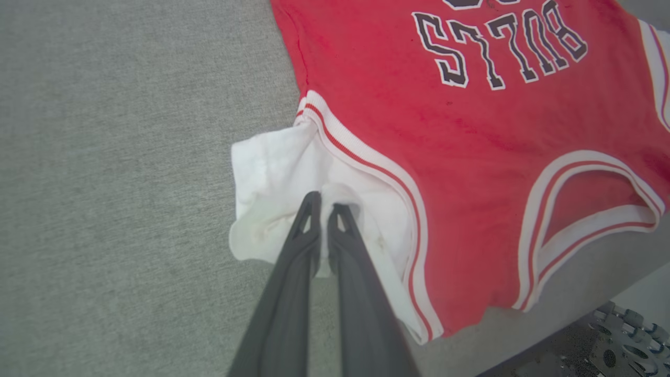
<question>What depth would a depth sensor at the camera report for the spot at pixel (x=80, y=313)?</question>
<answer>about 12.3cm</answer>
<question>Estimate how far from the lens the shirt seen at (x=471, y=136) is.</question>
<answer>about 17.3cm</answer>
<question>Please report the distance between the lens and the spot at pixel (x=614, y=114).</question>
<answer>about 19.8cm</answer>
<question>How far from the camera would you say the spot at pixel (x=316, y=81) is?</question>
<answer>about 16.4cm</answer>
